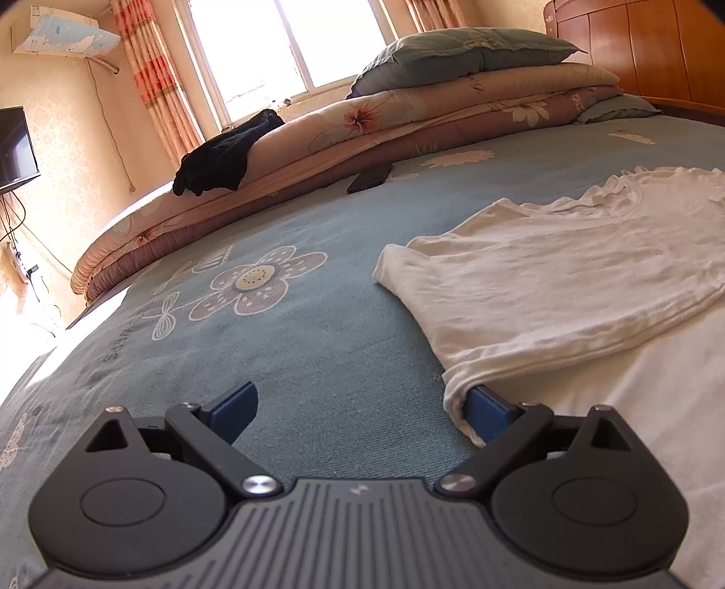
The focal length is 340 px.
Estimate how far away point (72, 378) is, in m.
0.34
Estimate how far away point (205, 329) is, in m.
0.32
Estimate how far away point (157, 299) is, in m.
0.47
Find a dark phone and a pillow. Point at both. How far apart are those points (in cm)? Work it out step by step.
Dark phone: pixel (369, 177), depth ≈ 68.3 cm
Pillow: pixel (453, 50), depth ≈ 64.0 cm
Difference across the image ≈ 42.1 cm
Depth difference = 68.3 − 64.0 = 4.3 cm
Total distance = √(difference across the image² + depth difference²) = √(42.1² + 4.3²) = 42.3 cm
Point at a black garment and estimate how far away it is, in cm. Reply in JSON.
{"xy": [222, 154], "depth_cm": 68.5}
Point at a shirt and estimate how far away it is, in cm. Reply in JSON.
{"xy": [567, 272], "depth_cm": 20.1}
